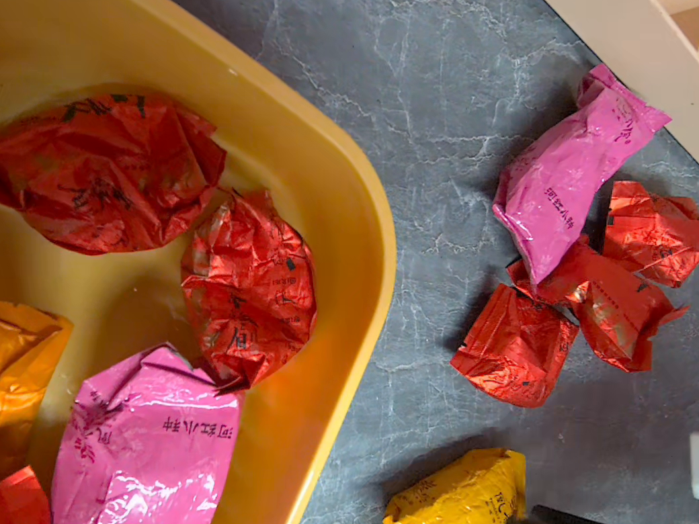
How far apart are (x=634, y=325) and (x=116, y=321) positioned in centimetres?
25.7

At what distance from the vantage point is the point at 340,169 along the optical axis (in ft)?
0.512

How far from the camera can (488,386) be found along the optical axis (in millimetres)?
260

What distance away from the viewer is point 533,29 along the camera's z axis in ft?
0.907

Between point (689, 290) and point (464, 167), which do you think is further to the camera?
point (689, 290)

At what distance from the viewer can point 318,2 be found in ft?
0.687

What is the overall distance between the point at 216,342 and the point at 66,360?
6.9 cm

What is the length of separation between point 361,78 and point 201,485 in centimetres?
18.3

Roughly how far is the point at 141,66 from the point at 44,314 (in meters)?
0.081

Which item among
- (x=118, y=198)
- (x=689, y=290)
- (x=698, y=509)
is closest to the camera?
(x=118, y=198)

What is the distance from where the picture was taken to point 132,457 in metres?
0.145

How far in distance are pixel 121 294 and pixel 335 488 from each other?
0.502 feet

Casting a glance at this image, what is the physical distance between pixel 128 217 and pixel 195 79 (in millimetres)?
48

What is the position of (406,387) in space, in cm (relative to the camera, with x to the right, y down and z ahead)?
(3.1, 6.9, 26.3)

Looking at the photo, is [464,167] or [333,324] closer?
[333,324]

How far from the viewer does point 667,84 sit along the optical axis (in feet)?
0.985

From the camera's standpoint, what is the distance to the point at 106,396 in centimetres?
14.8

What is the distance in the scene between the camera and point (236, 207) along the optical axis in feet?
0.508

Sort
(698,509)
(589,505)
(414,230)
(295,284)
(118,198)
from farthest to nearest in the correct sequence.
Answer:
(698,509)
(589,505)
(414,230)
(295,284)
(118,198)

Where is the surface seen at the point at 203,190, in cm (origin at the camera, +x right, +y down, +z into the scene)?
(-4.9, -2.2, 14.7)

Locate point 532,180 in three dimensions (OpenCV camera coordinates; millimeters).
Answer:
(93, -39, 253)

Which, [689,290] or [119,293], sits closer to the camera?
[119,293]

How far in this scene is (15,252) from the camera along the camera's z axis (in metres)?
0.155
